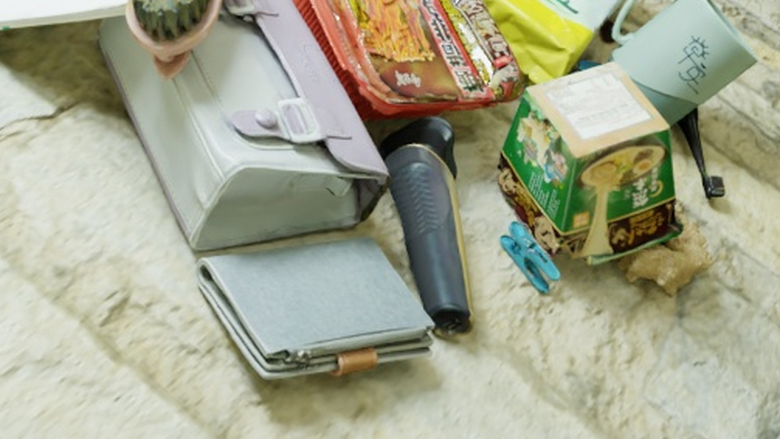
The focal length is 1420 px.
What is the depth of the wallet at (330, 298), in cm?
90.9
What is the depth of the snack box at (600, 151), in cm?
105.3
